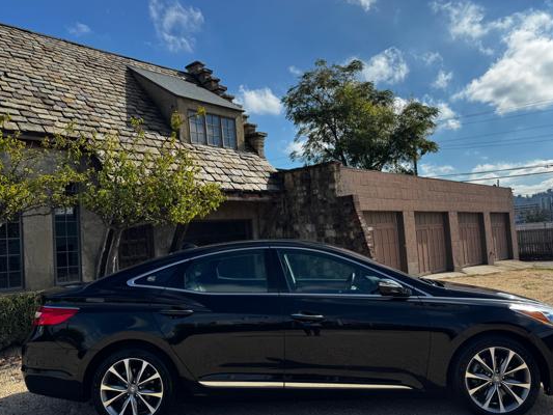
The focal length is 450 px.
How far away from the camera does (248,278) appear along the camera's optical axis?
4096 mm

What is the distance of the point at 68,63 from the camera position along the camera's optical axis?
13.0 meters

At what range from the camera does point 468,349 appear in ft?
12.4

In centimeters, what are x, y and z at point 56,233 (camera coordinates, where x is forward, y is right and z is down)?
(969, -460, 56)

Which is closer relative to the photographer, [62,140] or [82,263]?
[62,140]

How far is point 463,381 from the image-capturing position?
3744 millimetres

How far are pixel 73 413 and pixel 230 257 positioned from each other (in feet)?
7.13

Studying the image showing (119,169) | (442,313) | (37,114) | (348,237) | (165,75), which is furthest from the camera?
(165,75)

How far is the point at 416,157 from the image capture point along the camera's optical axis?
2928 cm

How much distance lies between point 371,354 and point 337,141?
26.5 m

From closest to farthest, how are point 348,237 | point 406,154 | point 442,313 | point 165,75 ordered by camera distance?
point 442,313
point 348,237
point 165,75
point 406,154

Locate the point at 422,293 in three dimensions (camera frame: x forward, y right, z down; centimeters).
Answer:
(392, 128, 75)

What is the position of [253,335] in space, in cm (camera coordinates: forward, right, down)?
(385, -19, 109)

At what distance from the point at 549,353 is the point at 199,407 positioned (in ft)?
10.5

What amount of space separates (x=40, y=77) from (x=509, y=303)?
37.7 feet

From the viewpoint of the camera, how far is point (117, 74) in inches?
553

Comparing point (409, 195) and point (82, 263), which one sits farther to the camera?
point (409, 195)

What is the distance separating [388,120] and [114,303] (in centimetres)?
2649

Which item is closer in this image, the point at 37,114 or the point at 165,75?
the point at 37,114

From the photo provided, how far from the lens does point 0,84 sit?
1003cm

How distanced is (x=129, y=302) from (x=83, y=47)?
1284 cm

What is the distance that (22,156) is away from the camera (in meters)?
7.56

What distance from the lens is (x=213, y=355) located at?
386 cm
